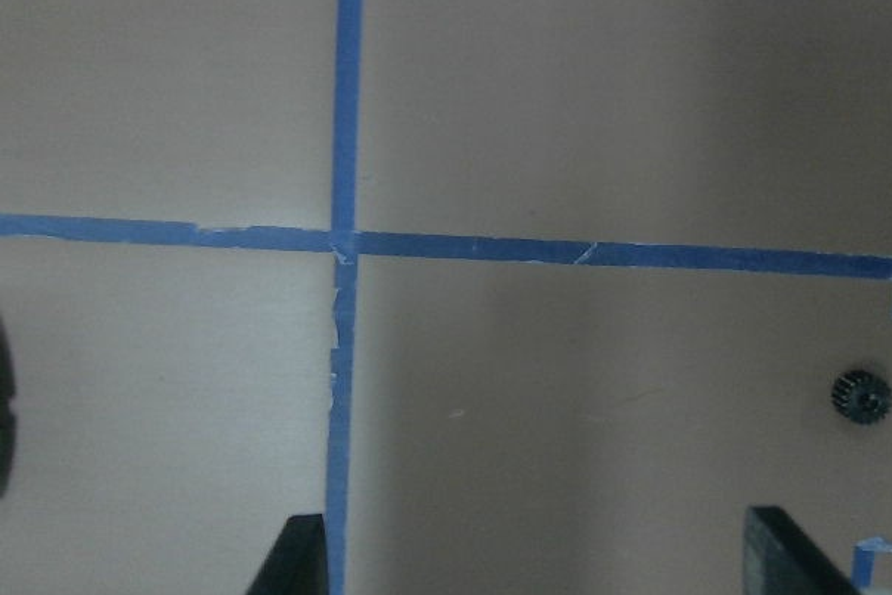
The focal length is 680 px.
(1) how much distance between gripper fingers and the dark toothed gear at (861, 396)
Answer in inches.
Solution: 8.1
